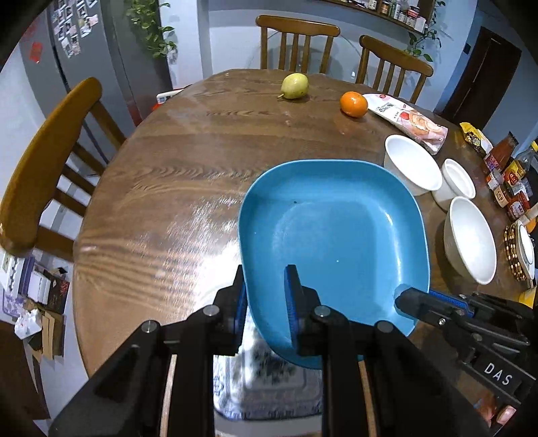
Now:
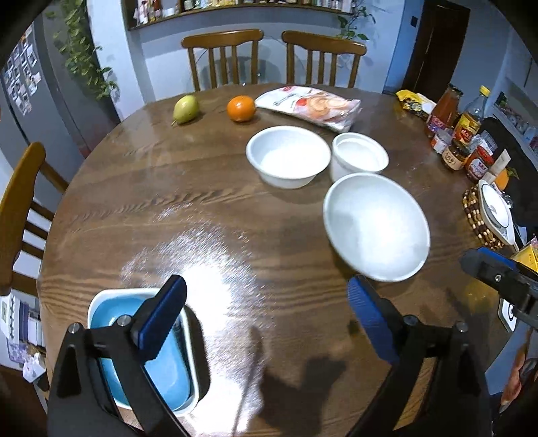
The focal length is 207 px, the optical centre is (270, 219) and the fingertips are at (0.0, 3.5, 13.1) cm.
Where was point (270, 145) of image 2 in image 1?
[400, 151]
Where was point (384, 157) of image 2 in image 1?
[473, 188]
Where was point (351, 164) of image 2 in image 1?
[459, 188]
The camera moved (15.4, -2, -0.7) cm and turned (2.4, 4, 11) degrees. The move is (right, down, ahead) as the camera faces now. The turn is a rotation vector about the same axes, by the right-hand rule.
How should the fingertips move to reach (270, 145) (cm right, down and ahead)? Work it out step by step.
Match in image 1: (400, 151)
Lens distortion: too large to triangulate
Estimated depth ≈ 30.9 cm
Right of the camera ≈ 0.1 cm
Down from the camera ≈ -11.6 cm
Offset = (right, down, depth) − fingertips = (0.1, -11.6, 30.9) − (0.0, 3.5, 13.1) = (0.1, -15.1, 17.8) cm
Between the fingers? no
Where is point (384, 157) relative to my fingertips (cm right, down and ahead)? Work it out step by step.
Match in image 1: (473, 188)
Lens distortion: too large to triangulate
Estimated depth ≈ 25.4 cm
Right of the camera ≈ 16.5 cm
Down from the camera ≈ -9.0 cm
Offset = (right, down, depth) − fingertips = (16.5, -9.0, 25.4) − (0.0, 3.5, 13.1) = (16.5, -12.5, 12.3) cm
Between the fingers? no
